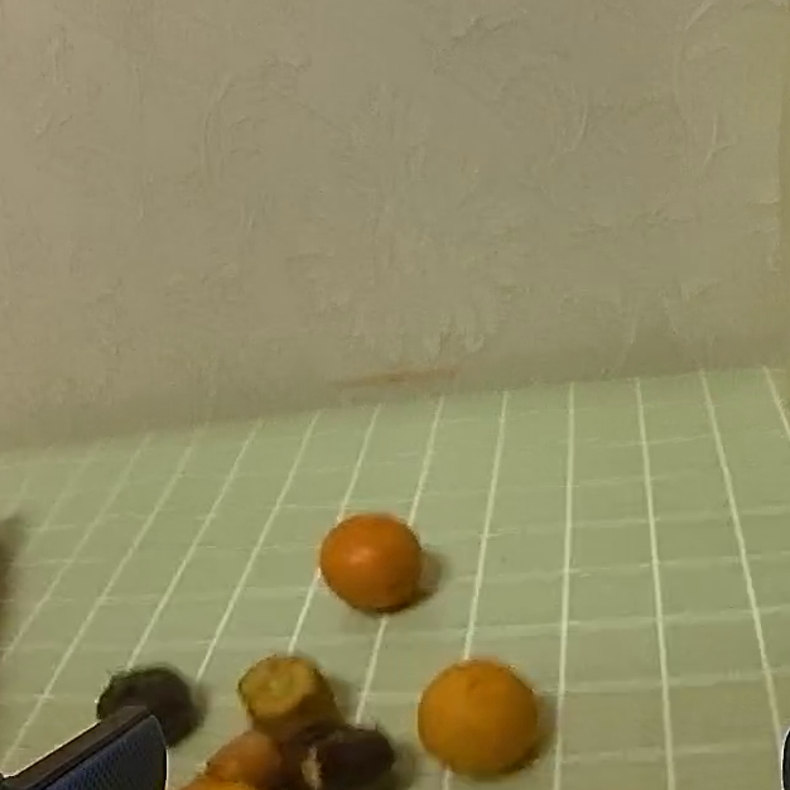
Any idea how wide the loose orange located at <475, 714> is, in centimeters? 4cm
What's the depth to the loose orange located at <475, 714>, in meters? 0.30m
